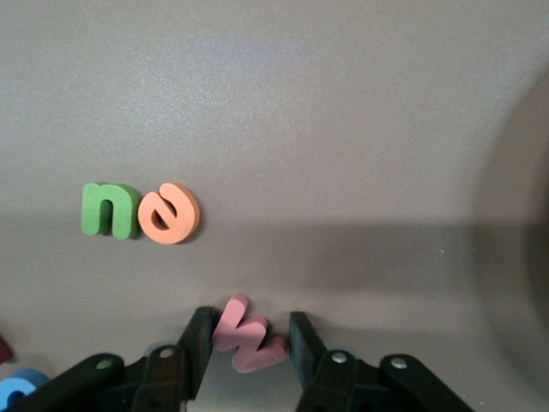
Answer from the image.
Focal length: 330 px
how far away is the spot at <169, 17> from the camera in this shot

0.144 m

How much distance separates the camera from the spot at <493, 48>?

0.135 m

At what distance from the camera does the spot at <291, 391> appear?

0.158 m

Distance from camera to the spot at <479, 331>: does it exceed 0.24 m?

no

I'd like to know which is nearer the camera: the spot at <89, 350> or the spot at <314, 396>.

the spot at <314, 396>

